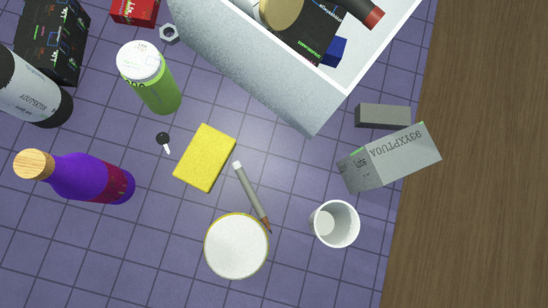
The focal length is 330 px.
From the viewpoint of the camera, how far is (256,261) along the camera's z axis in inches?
16.39

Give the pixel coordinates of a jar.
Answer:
(149,76)

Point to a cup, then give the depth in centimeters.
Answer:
(335, 223), 56.5 centimeters

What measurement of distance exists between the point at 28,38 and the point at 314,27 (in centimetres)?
44.2

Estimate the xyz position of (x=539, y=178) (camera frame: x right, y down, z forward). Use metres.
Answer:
(1.027, 0.093, 1.292)

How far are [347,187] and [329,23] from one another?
0.28m

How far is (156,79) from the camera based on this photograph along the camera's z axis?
1.495 ft

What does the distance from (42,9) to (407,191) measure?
1.17 meters

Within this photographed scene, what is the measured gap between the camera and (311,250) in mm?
561

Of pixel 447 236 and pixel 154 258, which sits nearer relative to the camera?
pixel 154 258

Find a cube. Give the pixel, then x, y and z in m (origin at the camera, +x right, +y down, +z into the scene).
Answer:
[334, 52], at (0.107, -0.180, 0.589)

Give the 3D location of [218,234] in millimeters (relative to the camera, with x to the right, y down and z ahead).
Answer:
(-69, 101, 419)

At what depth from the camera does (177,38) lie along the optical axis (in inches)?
23.61

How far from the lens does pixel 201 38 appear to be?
1.750 ft

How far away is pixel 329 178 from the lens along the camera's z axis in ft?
1.93

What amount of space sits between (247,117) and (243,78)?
0.07 meters

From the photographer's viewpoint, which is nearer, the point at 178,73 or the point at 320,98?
the point at 320,98

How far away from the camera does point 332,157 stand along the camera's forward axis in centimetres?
59.6

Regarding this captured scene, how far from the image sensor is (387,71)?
63.9 centimetres

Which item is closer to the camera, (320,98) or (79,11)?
(320,98)
